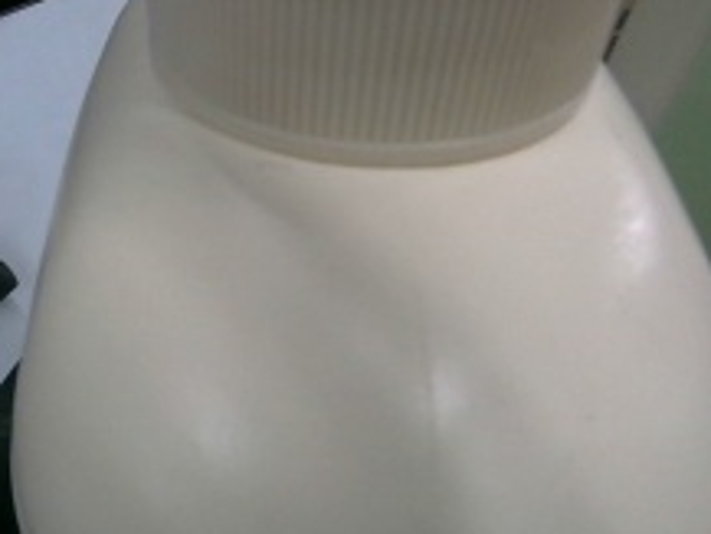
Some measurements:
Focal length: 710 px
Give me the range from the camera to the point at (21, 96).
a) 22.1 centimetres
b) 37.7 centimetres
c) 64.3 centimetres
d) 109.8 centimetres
b) 37.7 centimetres
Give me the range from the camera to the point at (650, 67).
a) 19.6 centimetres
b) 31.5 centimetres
a) 19.6 centimetres
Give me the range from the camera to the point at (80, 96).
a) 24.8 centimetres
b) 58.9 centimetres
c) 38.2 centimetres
c) 38.2 centimetres
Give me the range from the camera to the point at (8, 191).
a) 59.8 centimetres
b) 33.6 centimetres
b) 33.6 centimetres
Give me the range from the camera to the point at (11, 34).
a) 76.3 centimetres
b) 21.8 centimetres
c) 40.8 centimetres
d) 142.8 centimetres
c) 40.8 centimetres
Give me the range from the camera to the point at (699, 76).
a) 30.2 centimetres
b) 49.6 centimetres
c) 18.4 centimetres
c) 18.4 centimetres
